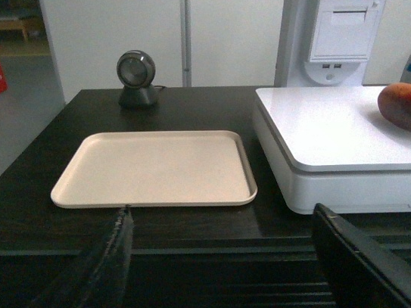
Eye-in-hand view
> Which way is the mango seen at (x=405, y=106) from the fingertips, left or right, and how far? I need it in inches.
10.9 in to the right
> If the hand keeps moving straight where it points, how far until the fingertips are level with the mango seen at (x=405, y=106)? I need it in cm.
30.2 cm
